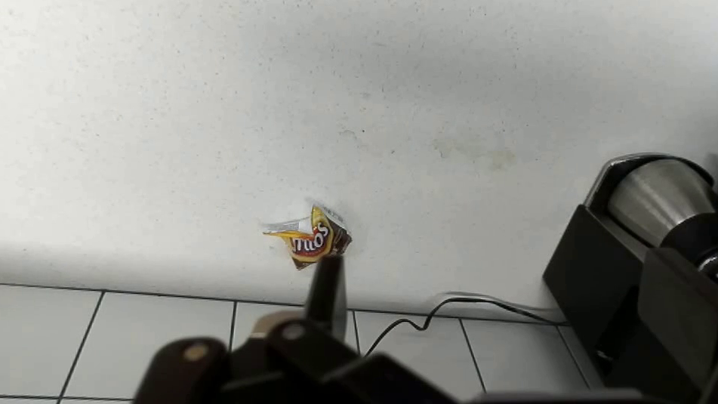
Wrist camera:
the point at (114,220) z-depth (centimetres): 82.6
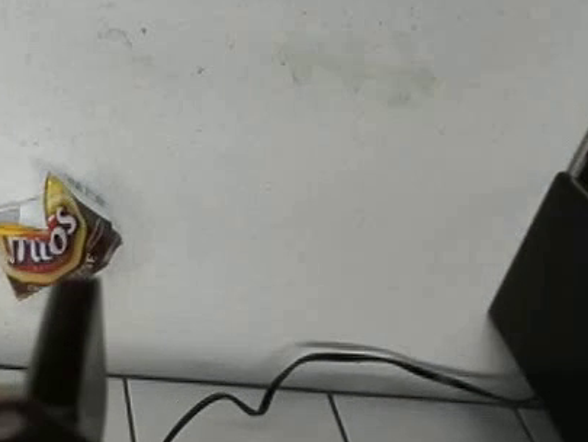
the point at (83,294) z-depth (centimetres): 15.2
